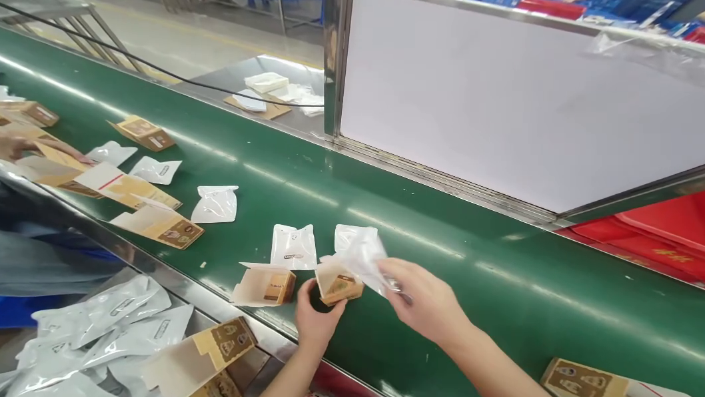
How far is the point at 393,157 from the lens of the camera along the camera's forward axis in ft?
2.419

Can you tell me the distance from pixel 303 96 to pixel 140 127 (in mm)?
616

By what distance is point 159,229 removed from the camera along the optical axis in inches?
15.48

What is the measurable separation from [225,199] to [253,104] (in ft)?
1.731

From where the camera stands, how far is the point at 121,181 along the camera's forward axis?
39.2 centimetres

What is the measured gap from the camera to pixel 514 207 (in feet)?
2.143

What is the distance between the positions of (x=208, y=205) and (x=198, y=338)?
39.3cm

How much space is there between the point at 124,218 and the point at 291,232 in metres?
0.316

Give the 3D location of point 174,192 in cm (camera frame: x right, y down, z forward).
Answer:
(-51.4, -2.4, 58.7)

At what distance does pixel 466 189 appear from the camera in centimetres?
67.9

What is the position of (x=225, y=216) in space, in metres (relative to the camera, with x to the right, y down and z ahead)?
(-0.327, 0.061, 0.525)

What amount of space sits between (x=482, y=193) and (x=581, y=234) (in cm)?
32.1

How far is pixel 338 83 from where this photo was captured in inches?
21.82

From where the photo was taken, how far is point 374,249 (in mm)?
264

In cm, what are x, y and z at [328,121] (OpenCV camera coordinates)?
(-7.8, -32.2, 68.3)

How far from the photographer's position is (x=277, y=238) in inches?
19.15

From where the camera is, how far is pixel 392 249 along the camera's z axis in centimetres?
53.6
